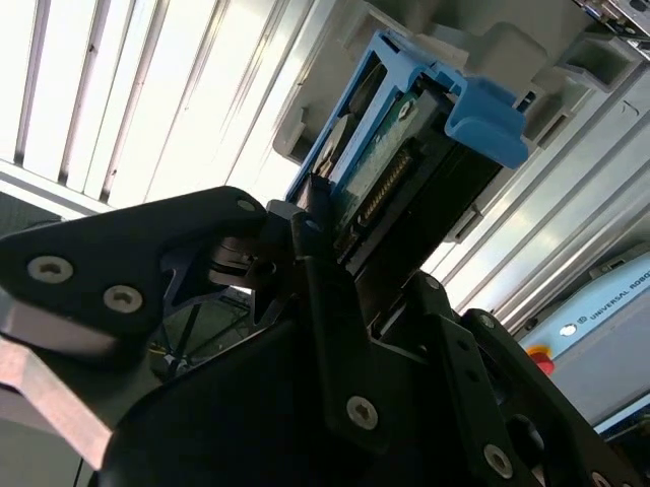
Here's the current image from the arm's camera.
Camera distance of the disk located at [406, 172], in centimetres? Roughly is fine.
Approximately 11 cm
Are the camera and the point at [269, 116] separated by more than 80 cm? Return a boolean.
False
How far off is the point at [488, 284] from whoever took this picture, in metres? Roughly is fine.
Approximately 0.46 m
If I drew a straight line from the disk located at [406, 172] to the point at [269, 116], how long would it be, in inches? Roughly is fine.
Approximately 11 in
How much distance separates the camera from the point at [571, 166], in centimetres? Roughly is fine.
Approximately 38 cm
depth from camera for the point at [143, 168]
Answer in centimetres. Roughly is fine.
Approximately 38 cm
